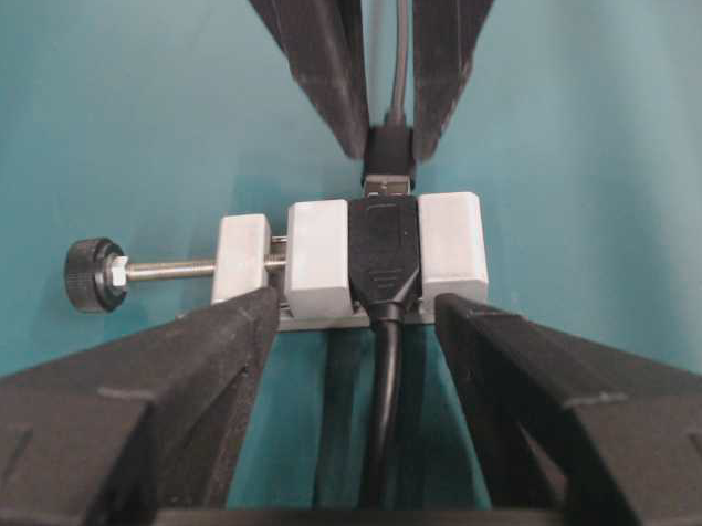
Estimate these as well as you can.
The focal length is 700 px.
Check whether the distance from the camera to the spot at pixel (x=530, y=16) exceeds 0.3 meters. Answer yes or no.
no
